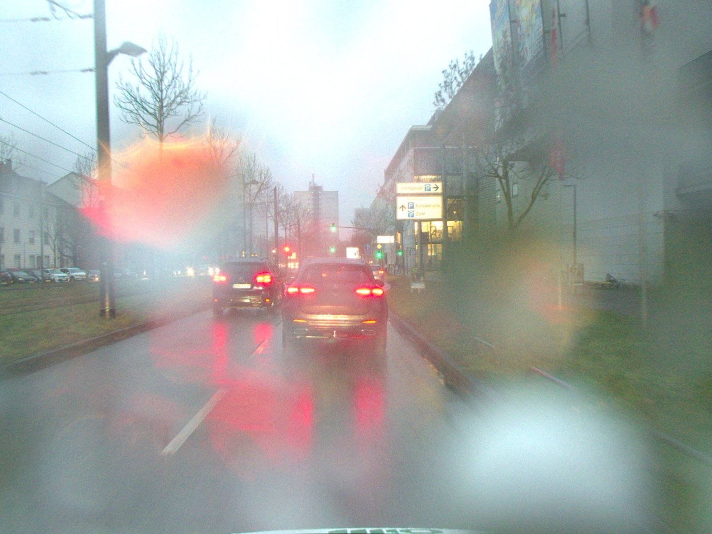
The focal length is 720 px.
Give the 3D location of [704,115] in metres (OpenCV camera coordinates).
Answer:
(15.48, -6.45, 32.08)

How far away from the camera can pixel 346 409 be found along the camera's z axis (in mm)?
11720

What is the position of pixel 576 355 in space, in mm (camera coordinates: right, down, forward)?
(3130, 1203, 10264)

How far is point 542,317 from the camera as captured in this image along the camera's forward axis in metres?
17.3

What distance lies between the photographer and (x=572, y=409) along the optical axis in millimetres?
6746

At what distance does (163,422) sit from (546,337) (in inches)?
317

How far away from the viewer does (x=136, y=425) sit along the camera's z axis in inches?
269

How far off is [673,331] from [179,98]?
668 inches

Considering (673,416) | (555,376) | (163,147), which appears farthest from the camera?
(163,147)

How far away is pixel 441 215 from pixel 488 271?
3.07m

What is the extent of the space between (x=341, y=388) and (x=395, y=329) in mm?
1266

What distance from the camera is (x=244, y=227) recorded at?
20.2 m

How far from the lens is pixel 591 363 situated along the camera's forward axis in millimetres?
9594

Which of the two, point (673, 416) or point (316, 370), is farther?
point (316, 370)

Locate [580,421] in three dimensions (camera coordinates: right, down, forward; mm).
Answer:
(1940, 1269, 6224)

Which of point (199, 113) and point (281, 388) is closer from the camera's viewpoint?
point (281, 388)

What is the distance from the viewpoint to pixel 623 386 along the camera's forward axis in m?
7.92

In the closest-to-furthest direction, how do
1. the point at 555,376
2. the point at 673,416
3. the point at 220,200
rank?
the point at 673,416, the point at 555,376, the point at 220,200

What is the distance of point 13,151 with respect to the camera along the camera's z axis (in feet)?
121

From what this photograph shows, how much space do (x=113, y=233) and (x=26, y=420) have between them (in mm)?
10527

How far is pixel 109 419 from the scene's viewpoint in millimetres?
6951

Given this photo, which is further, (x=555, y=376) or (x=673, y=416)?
(x=555, y=376)

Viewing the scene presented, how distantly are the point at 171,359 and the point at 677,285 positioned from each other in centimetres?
2688
